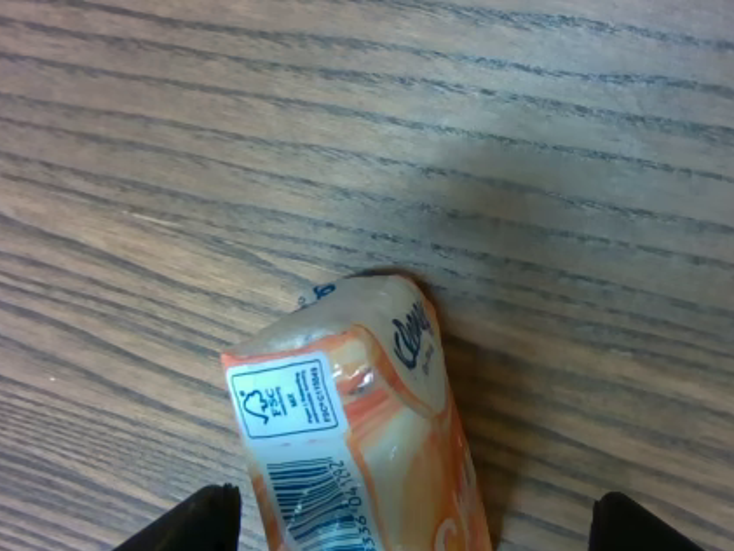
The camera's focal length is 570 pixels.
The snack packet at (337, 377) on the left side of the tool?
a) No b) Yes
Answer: b
